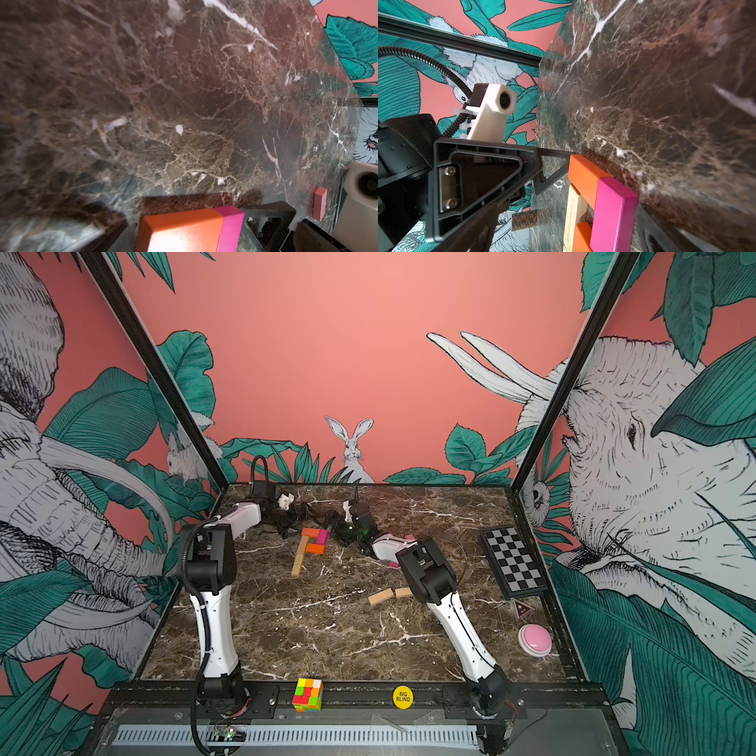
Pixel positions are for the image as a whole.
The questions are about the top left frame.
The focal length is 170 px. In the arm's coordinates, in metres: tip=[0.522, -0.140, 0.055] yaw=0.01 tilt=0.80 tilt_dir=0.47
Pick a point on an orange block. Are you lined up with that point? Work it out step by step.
Orange block: at (180, 243)
Going straight down, the gripper lands at: (185, 212)
Offset right in the image ≈ -0.008 m
Offset up in the image ≈ -0.014 m
Image right, in the arm's axes = (cos(yaw), sin(yaw)) = (cos(0.01), sin(0.01)) = (1.000, 0.010)
Image up, in the arm's axes = (-sin(yaw), cos(yaw)) = (-0.010, 1.000)
Move = offset right × image right + offset up × image up = -0.008 × (1.000, 0.010) + (-0.014) × (-0.010, 1.000) = (-0.008, -0.014) m
New position = tip + move = (0.522, -0.140) + (-0.008, -0.014) = (0.514, -0.154) m
Distance to move = √((-0.008)² + (-0.014)²) = 0.016 m
Lined up (within 0.02 m)? 0.016 < 0.02, so yes
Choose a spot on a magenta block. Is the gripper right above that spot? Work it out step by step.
Magenta block: at (221, 248)
Going straight down, the gripper lands at: (185, 212)
Offset right in the image ≈ 0.031 m
Offset up in the image ≈ -0.040 m
Image right, in the arm's axes = (cos(yaw), sin(yaw)) = (cos(0.01), sin(0.01)) = (1.000, 0.010)
Image up, in the arm's axes = (-sin(yaw), cos(yaw)) = (-0.010, 1.000)
Move = offset right × image right + offset up × image up = 0.031 × (1.000, 0.010) + (-0.040) × (-0.010, 1.000) = (0.031, -0.040) m
New position = tip + move = (0.522, -0.140) + (0.031, -0.040) = (0.553, -0.180) m
Distance to move = √(0.031² + (-0.040)²) = 0.051 m
Lined up (within 0.02 m)? 0.051 ≥ 0.02, so no
